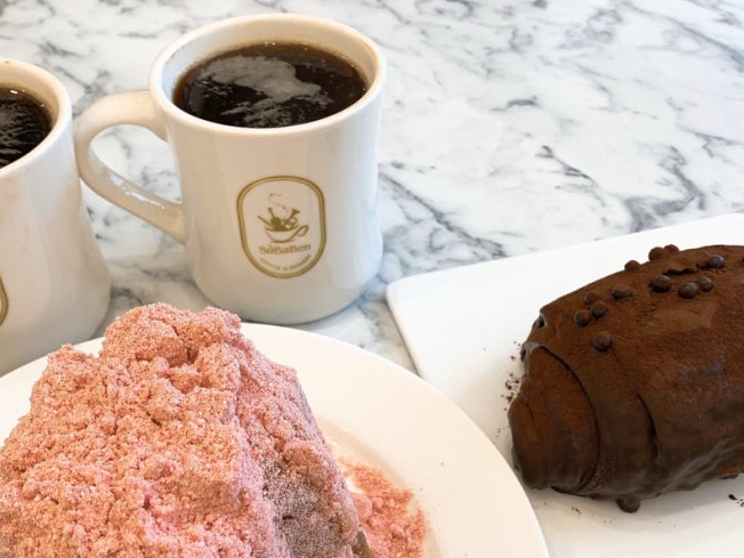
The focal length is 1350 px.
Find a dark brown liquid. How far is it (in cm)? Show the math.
Location: (271, 87)
Edge pixels: (175, 91), (364, 80)
Apparent size = √((364 − 175)² + (91 − 80)²) = 189 px
True size ≈ 7.0 cm
Depth = focal length × true size ÷ apparent size = 1350 × 7.0 ÷ 189 = 50.0 cm
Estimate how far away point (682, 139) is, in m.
0.632
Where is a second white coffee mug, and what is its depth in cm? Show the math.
Location: (258, 178)
Edge pixels: (158, 57), (356, 297)
Apparent size = √((356 − 158)² + (297 − 57)²) = 311 px
True size ≈ 11.4 cm
Depth = focal length × true size ÷ apparent size = 1350 × 11.4 ÷ 311 = 49.5 cm
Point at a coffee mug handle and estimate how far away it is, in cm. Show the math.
Location: (113, 179)
Edge pixels: (99, 98), (179, 241)
Apparent size = √((179 − 99)² + (241 − 98)²) = 164 px
True size ≈ 6.1 cm
Depth = focal length × true size ÷ apparent size = 1350 × 6.1 ÷ 164 = 50.2 cm
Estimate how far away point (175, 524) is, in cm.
36.7
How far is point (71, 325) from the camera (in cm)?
51.0
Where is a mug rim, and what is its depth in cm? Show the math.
Location: (224, 47)
Edge pixels: (151, 77), (386, 67)
Apparent size = √((386 − 151)² + (77 − 67)²) = 235 px
True size ≈ 8.5 cm
Depth = focal length × true size ÷ apparent size = 1350 × 8.5 ÷ 235 = 48.8 cm
